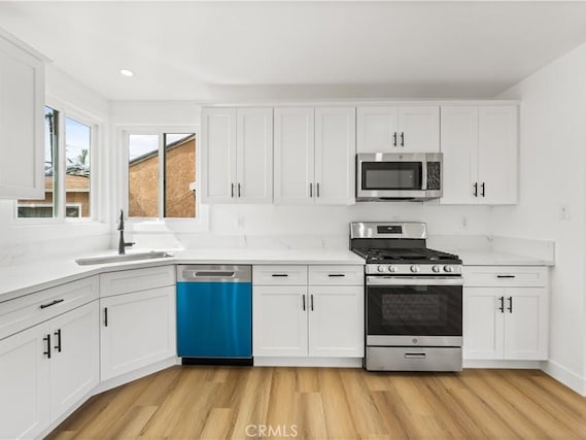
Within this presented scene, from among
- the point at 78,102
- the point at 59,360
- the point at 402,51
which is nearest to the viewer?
the point at 59,360

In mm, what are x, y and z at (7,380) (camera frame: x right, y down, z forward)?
(-1373, 773, 1613)

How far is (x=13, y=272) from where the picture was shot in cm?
213

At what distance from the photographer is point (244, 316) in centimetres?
283

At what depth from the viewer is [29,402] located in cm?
175

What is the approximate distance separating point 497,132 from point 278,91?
6.84 feet

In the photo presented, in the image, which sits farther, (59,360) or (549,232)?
(549,232)

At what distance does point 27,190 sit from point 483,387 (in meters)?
3.45

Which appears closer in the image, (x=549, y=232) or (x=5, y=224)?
(x=5, y=224)

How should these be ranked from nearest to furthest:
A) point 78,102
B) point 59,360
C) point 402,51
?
point 59,360 → point 402,51 → point 78,102

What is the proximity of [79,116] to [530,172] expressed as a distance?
13.6ft

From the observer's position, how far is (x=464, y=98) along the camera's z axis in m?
3.50

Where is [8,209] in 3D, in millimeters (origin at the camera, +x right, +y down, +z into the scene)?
(-1988, -72, 2344)

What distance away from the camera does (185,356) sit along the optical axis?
2.85 meters

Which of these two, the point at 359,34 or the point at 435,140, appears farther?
the point at 435,140

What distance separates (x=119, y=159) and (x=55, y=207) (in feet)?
2.88

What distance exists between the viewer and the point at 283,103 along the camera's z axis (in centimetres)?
313

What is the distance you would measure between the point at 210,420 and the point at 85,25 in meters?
2.65

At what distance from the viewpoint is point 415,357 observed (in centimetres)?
277

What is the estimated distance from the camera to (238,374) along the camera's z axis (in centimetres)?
275

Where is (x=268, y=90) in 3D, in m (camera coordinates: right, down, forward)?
(-0.24, -1.27, 3.31)

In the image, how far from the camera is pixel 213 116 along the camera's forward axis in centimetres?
316

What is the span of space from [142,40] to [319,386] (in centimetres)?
281
